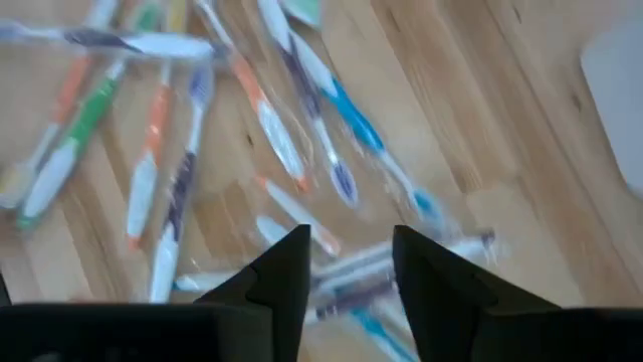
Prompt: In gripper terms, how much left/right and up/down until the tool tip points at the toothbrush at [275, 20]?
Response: 4.3 cm to the left; 8.2 cm up

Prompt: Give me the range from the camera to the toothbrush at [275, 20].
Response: roughly 22.7 cm

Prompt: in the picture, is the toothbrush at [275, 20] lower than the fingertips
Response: no

